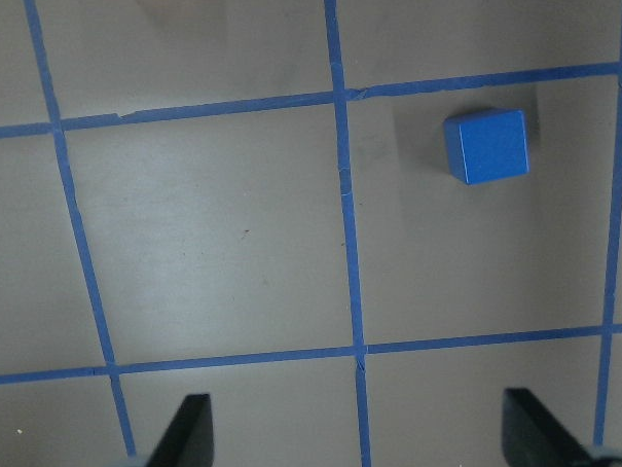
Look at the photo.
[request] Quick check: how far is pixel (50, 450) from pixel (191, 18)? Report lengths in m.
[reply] 0.46 m
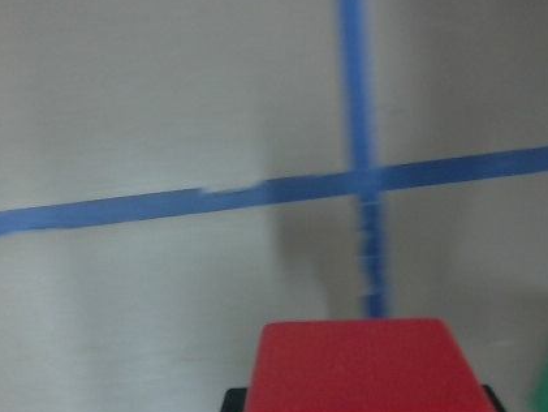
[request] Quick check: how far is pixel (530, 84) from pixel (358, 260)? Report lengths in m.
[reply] 0.10 m
